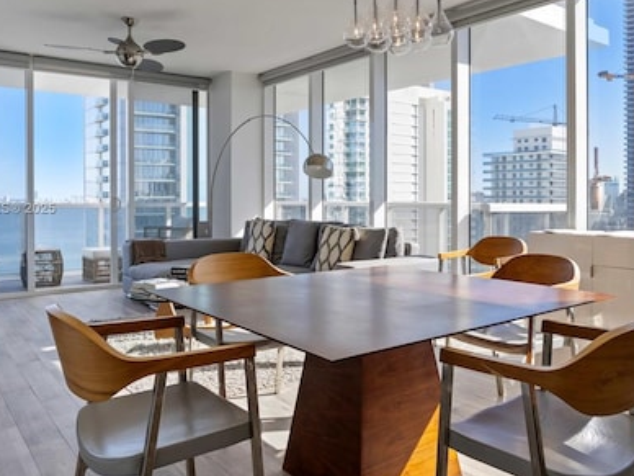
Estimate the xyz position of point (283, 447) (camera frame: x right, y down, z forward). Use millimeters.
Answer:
(-136, 893, 2520)

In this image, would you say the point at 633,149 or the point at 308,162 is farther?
the point at 308,162

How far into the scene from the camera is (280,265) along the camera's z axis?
5493mm

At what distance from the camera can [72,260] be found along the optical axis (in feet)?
23.2

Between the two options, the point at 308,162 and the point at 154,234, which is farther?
the point at 154,234

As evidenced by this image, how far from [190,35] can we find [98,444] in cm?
458

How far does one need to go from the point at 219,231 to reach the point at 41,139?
2199 mm

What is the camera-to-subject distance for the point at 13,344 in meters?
4.39

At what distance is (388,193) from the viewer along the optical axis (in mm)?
5530

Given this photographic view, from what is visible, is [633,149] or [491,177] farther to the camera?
[491,177]

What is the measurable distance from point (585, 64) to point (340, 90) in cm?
290

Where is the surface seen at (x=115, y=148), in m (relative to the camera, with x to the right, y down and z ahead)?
(-2.34, -1.06, 6.89)

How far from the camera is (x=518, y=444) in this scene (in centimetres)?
143

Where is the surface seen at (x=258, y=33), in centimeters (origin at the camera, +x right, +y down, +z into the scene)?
(-53, -191, 532)

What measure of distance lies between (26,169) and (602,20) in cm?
572

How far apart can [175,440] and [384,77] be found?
4.52m

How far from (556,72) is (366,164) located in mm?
2213

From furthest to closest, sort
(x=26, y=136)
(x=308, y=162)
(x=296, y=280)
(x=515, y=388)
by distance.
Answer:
(x=26, y=136) → (x=308, y=162) → (x=515, y=388) → (x=296, y=280)

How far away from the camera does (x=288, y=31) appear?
17.2 ft

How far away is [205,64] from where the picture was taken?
21.8 feet

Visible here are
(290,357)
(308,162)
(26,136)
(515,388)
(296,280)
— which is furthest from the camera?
(26,136)

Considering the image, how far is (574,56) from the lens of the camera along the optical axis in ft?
11.9

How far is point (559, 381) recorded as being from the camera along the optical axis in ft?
4.12
